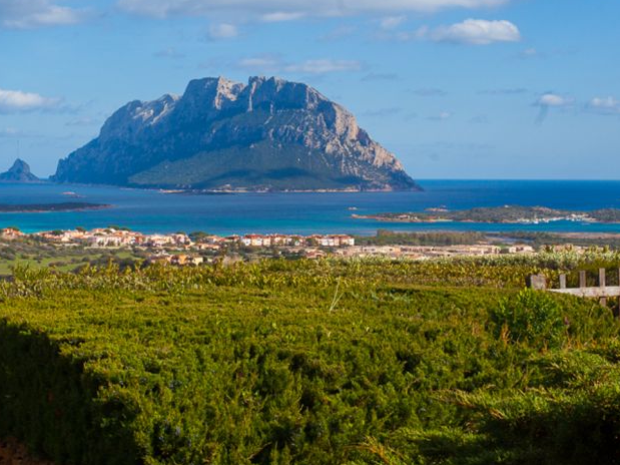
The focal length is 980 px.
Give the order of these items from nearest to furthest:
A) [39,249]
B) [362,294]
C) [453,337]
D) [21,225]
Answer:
1. [453,337]
2. [362,294]
3. [39,249]
4. [21,225]

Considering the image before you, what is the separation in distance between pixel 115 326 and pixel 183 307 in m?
0.95

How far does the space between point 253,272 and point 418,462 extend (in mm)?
6824

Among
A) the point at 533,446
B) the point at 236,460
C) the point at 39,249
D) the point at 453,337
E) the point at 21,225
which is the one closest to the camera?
the point at 533,446

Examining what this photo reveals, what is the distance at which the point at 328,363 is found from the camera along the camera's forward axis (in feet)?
17.9

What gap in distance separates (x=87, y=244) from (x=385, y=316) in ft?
118

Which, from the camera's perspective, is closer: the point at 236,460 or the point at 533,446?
the point at 533,446

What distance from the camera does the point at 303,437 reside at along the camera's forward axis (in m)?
4.90

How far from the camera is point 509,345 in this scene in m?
6.29

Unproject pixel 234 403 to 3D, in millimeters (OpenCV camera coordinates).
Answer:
(-381, 854, 4951)

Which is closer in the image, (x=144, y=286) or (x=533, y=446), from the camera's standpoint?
(x=533, y=446)

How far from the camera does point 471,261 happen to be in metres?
14.6

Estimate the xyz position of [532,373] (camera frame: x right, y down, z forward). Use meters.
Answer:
(1.23, 0.78, 5.69)

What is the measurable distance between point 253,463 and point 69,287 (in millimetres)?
5254

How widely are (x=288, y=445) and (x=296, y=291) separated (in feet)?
13.8

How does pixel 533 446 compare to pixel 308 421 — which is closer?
pixel 533 446

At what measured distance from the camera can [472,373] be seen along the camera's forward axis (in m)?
5.85

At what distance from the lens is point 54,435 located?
611cm

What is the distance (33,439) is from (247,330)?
170cm

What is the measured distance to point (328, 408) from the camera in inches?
200

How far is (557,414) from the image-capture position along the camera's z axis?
3372mm

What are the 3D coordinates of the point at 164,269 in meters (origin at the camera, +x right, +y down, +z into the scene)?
(-1.63, 0.41, 10.92)

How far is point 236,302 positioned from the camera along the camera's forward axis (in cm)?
783
